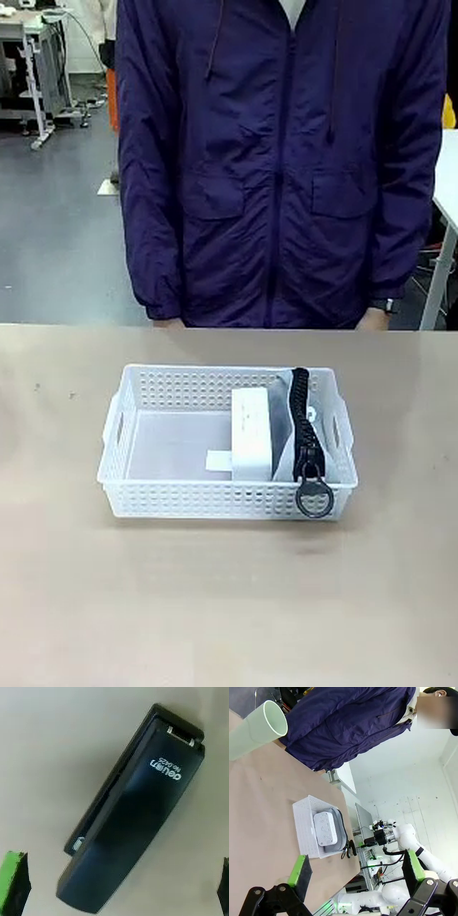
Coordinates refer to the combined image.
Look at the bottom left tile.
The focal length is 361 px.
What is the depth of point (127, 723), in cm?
19.9
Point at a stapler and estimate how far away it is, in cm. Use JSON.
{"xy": [132, 806], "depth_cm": 17.2}
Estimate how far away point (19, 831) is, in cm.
24.4
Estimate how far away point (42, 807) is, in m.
0.23
